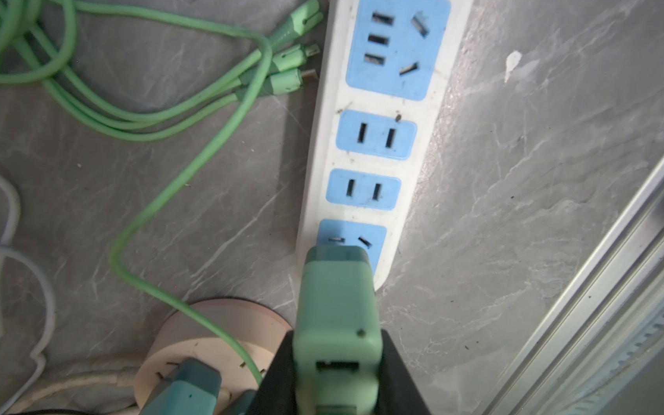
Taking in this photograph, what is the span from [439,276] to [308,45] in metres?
0.16

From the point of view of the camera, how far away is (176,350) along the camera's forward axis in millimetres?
157

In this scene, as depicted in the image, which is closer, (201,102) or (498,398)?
(201,102)

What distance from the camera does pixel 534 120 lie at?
143mm

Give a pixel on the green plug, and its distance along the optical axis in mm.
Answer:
[337,302], 83 mm

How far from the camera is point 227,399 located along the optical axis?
6.93 inches

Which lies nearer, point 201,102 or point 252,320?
point 201,102

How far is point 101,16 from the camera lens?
11.1cm

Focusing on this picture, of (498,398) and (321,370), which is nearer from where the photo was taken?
(321,370)

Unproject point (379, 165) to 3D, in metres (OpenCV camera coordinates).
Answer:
(0.021, -0.018, 0.117)

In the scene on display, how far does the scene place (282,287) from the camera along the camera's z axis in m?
0.18

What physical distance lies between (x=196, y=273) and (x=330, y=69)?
0.464 ft

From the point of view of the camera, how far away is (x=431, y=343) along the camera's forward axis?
21.5 cm

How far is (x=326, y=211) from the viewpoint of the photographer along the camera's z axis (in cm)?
12.6

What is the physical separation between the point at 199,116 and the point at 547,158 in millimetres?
195

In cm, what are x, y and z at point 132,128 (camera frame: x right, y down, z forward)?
(-9.6, -3.6, 12.8)

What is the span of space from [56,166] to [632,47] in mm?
301

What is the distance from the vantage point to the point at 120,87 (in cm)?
12.3
